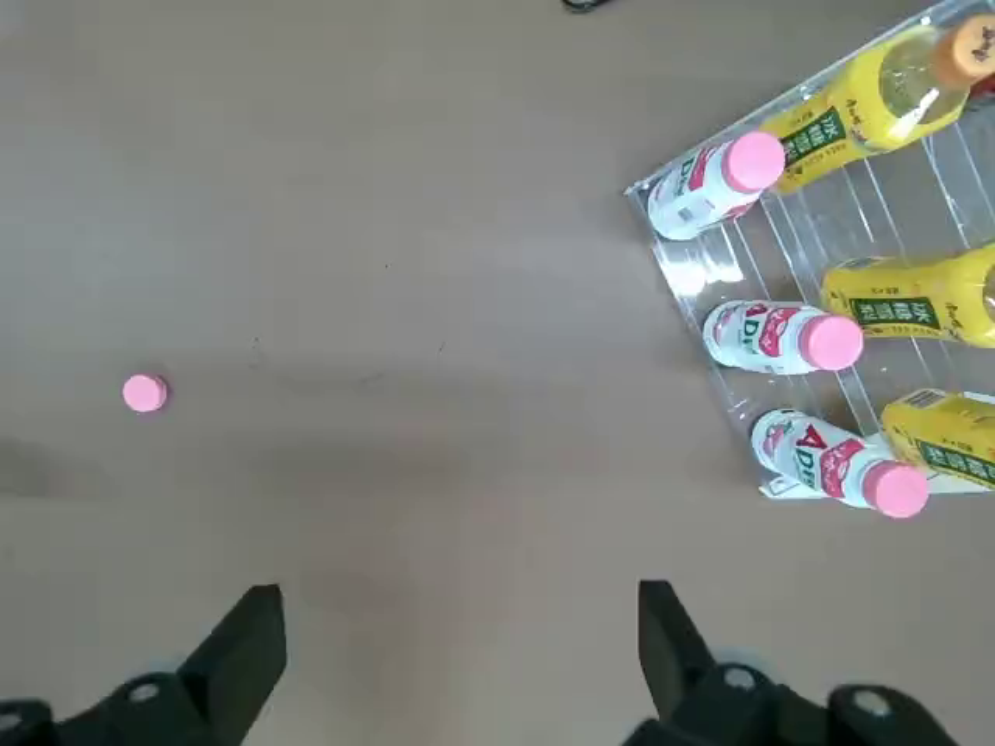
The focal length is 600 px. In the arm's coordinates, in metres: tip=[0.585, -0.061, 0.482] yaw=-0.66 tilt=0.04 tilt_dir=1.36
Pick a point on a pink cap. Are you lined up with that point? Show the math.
Pink cap: pixel (754, 156)
Where the gripper would land: (499, 390)
Error right in the image ~ 0.177 m
Error up in the image ~ 0.178 m
Image right, in the arm's axes = (cos(yaw), sin(yaw)) = (cos(-0.66), sin(-0.66)) = (0.790, -0.613)
Image up, in the arm's axes = (-sin(yaw), cos(yaw)) = (0.613, 0.790)
Move = error right * image right + error up * image up = 0.177 * (0.790, -0.613) + 0.178 * (0.613, 0.790) = (0.249, 0.032) m
New position = tip + move = (0.585, -0.061) + (0.249, 0.032) = (0.834, -0.029) m
Length of the move = sqrt(0.249**2 + 0.032**2) = 0.251 m
Lined up (within 0.02 m)? 0.251 >= 0.02, so no
